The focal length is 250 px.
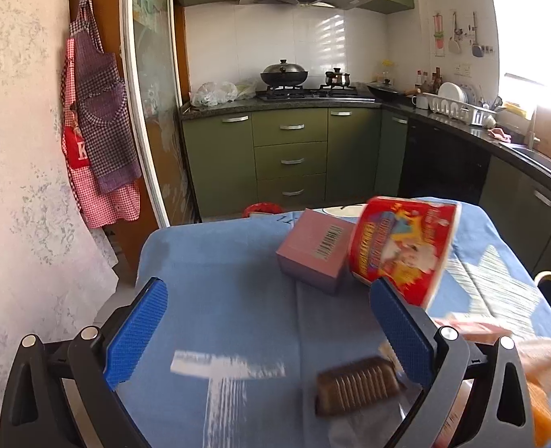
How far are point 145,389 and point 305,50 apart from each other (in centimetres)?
207.1

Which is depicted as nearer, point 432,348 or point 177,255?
point 432,348

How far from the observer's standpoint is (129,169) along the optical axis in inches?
30.51

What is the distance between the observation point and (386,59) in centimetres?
166.4

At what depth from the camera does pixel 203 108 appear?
1306mm

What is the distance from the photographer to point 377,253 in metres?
0.237

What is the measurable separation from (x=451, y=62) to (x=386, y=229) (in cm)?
181.0

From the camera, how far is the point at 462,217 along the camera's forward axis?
375 mm

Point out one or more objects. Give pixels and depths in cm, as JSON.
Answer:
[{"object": "blue tablecloth", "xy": [227, 310], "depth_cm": 27.7}, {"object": "brown wrapper", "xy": [356, 386], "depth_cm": 14.2}, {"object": "pink box", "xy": [313, 249], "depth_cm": 27.9}]

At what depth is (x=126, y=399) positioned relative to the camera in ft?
0.566

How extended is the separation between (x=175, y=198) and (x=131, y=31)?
789mm

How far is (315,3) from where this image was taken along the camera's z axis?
1244 millimetres

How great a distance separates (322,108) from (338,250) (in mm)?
1311

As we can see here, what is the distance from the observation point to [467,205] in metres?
0.405

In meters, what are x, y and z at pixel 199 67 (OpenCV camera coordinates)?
(-0.550, -1.147, 1.504)

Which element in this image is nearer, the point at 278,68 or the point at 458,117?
the point at 458,117

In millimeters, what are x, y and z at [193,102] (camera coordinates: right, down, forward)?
(-522, -776, 1391)

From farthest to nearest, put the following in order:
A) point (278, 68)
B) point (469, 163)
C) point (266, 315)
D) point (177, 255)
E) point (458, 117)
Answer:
1. point (278, 68)
2. point (458, 117)
3. point (469, 163)
4. point (177, 255)
5. point (266, 315)
